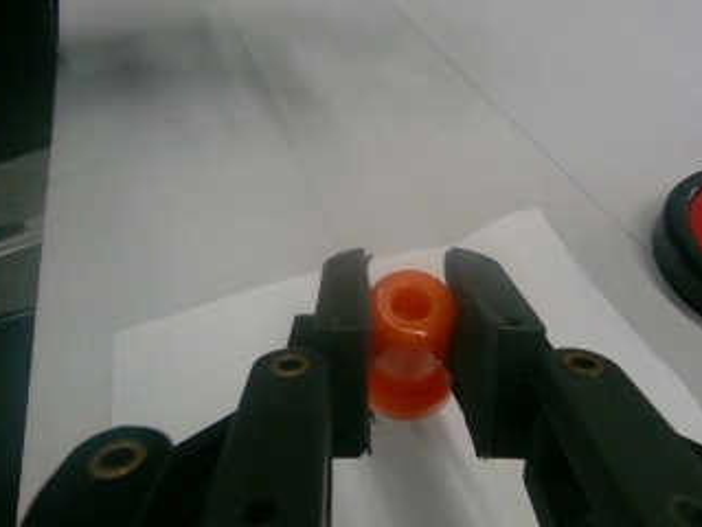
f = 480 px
From this vantage point, how far off is the spot at pixel (95, 424)? No need to be exact.
Answer:
Measured from the camera, the spot at pixel (95, 424) is 14 centimeters away.
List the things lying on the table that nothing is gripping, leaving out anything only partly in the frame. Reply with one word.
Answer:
Paper
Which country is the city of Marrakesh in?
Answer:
Morocco
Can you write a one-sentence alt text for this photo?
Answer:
A black two-fingered gripper holds a shiny orange spool-shaped object above a sheet of white paper.
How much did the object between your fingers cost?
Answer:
Can't tell from a photo.
